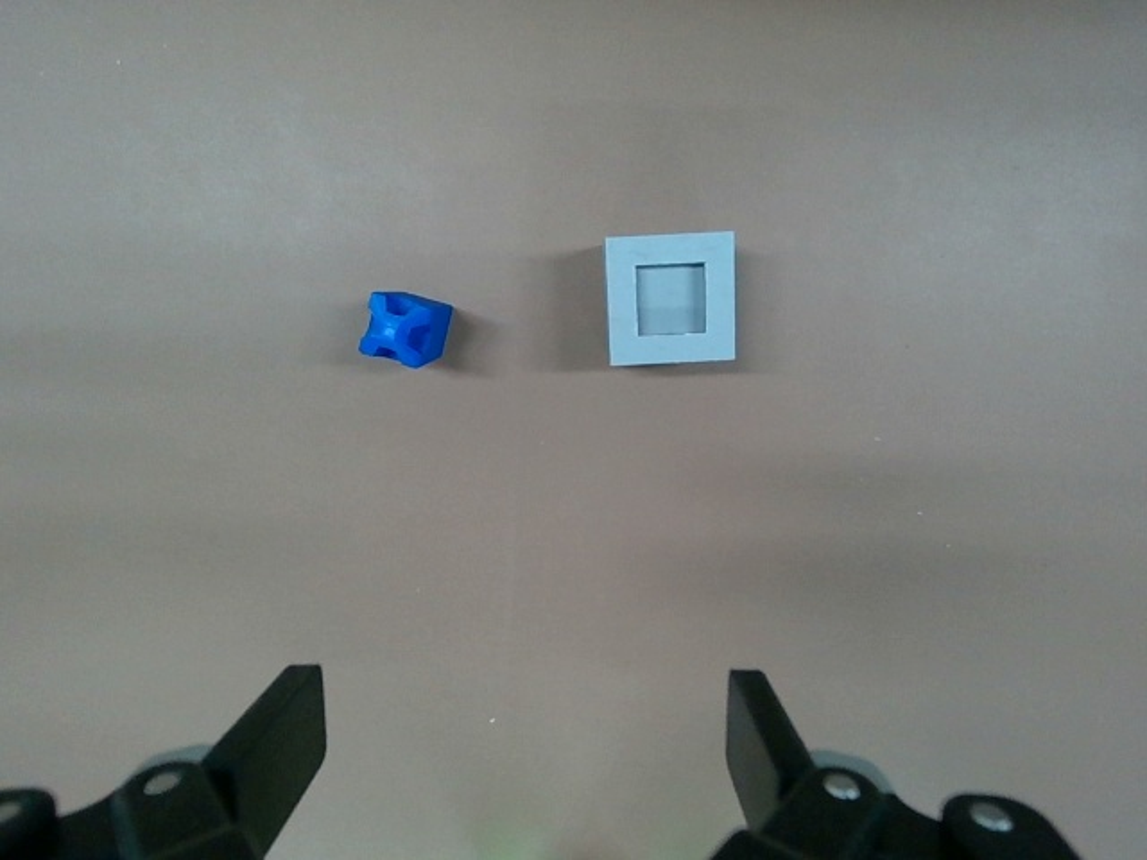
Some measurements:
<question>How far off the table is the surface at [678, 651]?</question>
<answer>0.0 in</answer>
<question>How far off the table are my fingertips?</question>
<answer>17.1 in</answer>
